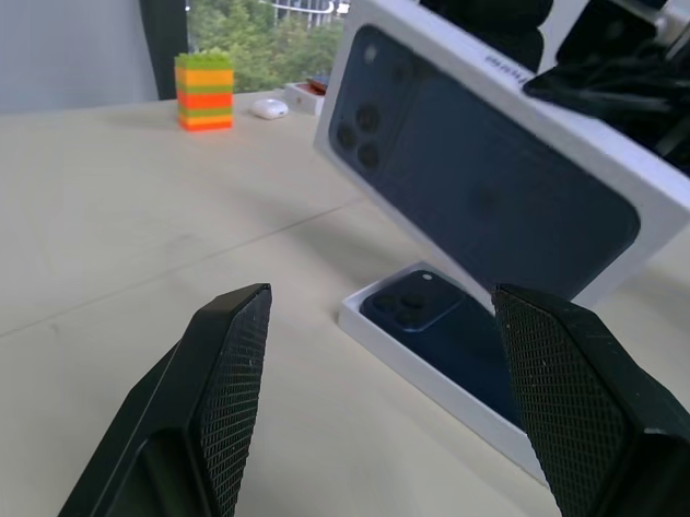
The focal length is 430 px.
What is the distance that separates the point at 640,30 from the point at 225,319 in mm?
253

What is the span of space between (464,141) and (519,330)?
12.8cm

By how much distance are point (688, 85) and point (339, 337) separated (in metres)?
0.213

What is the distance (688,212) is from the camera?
14.4 cm

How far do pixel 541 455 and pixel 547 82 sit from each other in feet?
0.481

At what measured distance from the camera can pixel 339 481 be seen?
0.642ft

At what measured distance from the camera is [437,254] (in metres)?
0.234

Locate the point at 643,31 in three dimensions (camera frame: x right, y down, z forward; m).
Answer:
(0.150, -0.114, 0.214)

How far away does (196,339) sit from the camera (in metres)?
0.072

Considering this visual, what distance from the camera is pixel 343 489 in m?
0.193

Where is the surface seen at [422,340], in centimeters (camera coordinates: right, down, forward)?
(4.6, 4.9, 25.7)

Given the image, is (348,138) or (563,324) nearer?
(563,324)

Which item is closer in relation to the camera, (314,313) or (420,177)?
(420,177)

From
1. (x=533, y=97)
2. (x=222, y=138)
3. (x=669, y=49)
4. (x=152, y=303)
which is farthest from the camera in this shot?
(x=222, y=138)

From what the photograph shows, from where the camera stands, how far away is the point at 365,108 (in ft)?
0.758

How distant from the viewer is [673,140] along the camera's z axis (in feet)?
0.592

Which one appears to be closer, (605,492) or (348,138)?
(605,492)

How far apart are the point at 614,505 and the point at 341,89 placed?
223mm

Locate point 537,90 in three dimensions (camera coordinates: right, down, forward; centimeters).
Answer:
(7.5, -6.6, 16.7)

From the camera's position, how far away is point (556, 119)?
0.537 ft

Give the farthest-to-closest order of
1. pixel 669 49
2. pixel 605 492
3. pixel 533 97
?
pixel 669 49
pixel 533 97
pixel 605 492

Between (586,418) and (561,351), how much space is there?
1.2 centimetres

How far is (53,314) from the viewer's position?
254 millimetres
